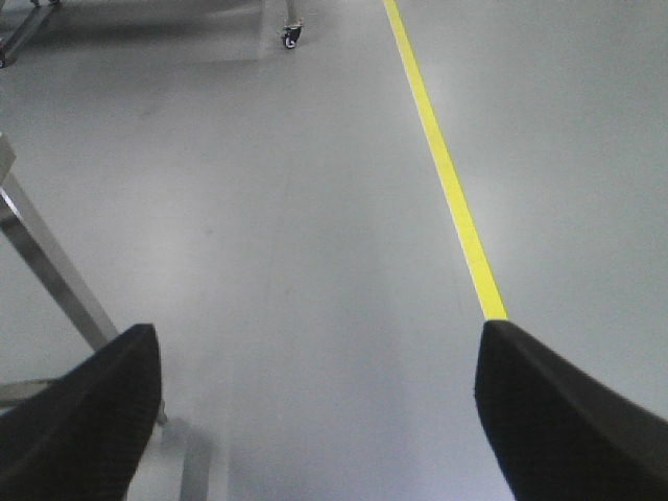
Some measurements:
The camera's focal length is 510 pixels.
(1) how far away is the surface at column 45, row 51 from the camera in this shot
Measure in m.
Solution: 2.50
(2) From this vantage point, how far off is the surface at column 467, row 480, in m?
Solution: 1.03
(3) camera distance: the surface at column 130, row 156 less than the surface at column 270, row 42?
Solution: Yes.
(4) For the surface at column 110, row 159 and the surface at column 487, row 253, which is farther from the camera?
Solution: surface at column 110, row 159
